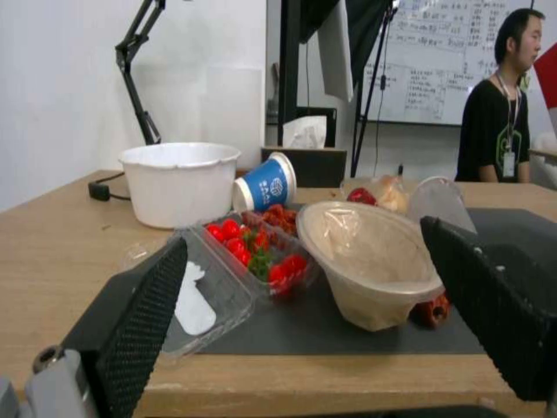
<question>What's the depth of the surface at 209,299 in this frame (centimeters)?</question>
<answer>~31.2 cm</answer>
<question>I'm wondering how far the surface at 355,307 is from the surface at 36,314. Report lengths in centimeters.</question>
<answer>~32.4 cm</answer>
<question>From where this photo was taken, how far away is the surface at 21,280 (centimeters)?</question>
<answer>~34.1 cm</answer>
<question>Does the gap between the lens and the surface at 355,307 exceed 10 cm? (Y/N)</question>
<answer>Y</answer>
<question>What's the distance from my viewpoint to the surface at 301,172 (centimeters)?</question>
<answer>~73.9 cm</answer>
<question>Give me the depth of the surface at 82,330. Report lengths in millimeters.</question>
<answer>~69 mm</answer>
